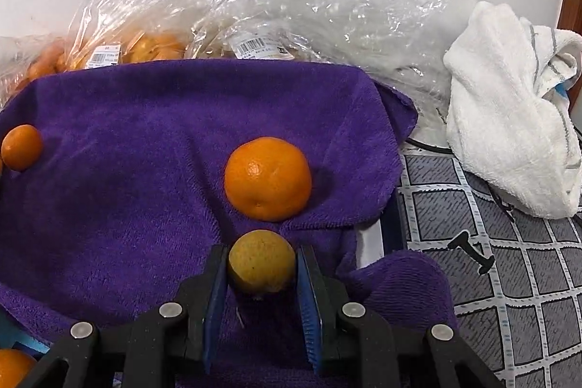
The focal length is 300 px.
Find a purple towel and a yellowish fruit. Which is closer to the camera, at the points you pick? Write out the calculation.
Purple towel: at (139, 168), depth ≈ 18.3 cm
Yellowish fruit: at (262, 260), depth ≈ 10.4 cm
Comparison: 10.4 < 18.3
Closer to the camera: yellowish fruit
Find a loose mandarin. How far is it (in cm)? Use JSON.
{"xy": [269, 178], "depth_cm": 13.0}
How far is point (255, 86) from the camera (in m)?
0.215
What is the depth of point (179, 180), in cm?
17.4
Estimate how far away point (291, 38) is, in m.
0.237
